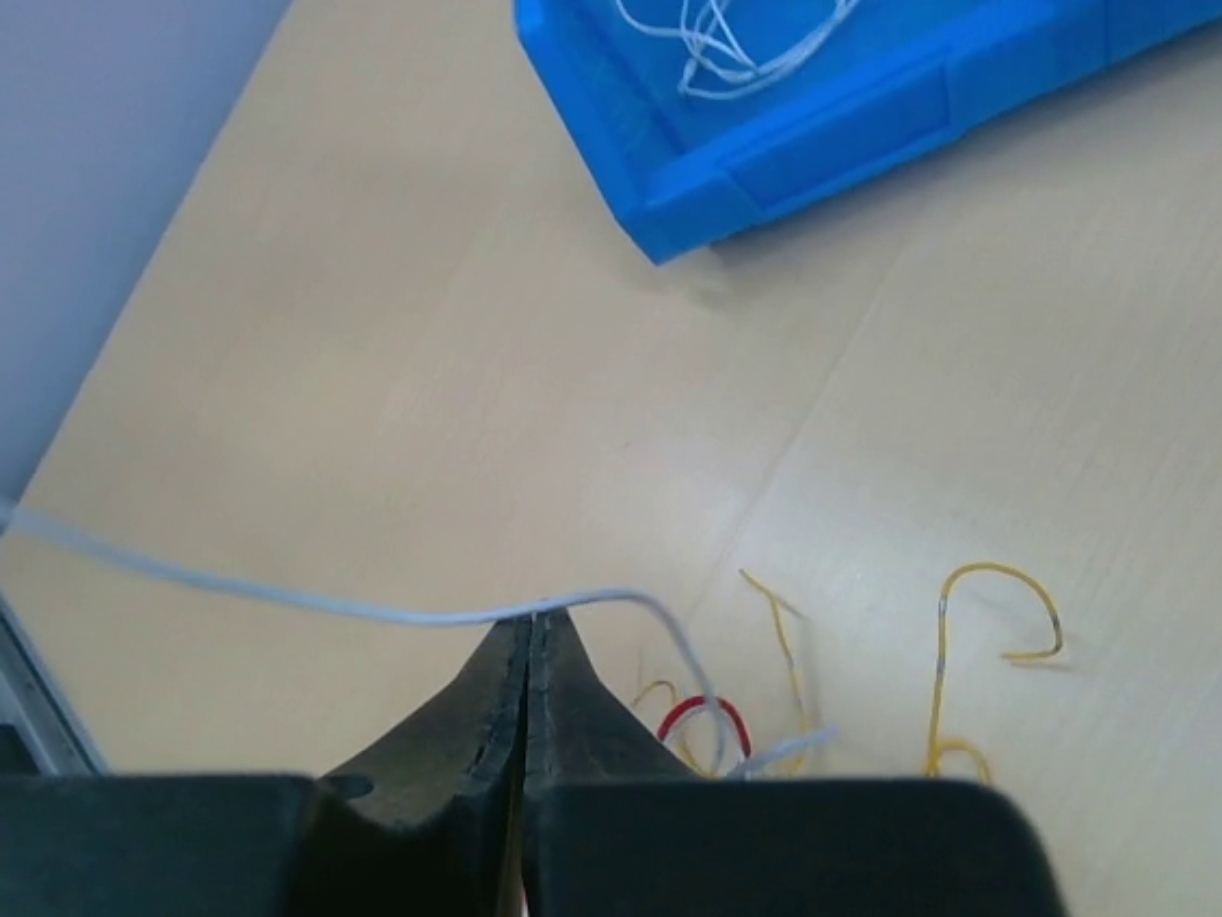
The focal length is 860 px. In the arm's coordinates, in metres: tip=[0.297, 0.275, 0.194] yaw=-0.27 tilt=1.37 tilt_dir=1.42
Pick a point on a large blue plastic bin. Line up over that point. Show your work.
Large blue plastic bin: pixel (924, 63)
Where the gripper would land: (807, 756)
Offset right in the picture: about 0.084 m
Offset up in the picture: about 0.177 m
Picture right, in the arm's axes = (cos(yaw), sin(yaw)) = (cos(-0.27), sin(-0.27)) = (0.964, -0.267)
Picture up, in the arm's axes = (-sin(yaw), cos(yaw)) = (0.267, 0.964)
Move = offset right * picture right + offset up * picture up = 0.084 * (0.964, -0.267) + 0.177 * (0.267, 0.964) = (0.128, 0.148) m
Goal = tip + move = (0.297, 0.275) + (0.128, 0.148) = (0.425, 0.423) m
Distance to move = sqrt(0.128^2 + 0.148^2) = 0.196 m
Already lined up (within 0.02 m)? 0.196 >= 0.02, so no
